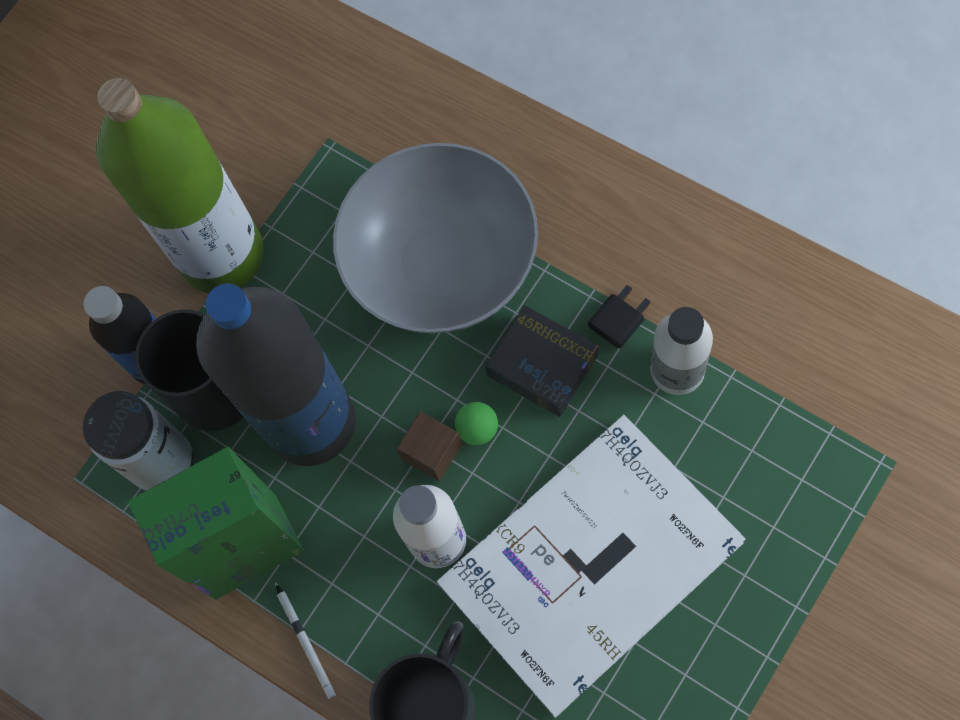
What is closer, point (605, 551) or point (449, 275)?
point (605, 551)

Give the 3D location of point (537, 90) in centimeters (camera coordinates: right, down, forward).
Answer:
(9.3, -43.7, 219.8)

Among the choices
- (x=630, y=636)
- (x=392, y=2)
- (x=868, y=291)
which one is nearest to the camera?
(x=630, y=636)

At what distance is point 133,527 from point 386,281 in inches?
13.10

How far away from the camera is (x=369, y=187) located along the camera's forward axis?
4.295 ft

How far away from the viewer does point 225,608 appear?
1.24 meters

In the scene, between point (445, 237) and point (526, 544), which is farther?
point (445, 237)

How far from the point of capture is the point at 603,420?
4.141 feet

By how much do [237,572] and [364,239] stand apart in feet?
1.12

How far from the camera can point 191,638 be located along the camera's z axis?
1.96 metres

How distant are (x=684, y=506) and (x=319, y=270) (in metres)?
0.42

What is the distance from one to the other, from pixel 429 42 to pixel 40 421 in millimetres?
1154

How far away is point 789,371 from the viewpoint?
1.26 m

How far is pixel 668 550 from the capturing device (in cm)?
119.9

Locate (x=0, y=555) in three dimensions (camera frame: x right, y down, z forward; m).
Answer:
(-0.714, 0.291, 2.018)

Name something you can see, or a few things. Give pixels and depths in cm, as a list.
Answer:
- pen (305, 642): 121.0 cm
- jar (135, 439): 115.1 cm

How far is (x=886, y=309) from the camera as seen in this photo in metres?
1.28

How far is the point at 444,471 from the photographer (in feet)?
4.11
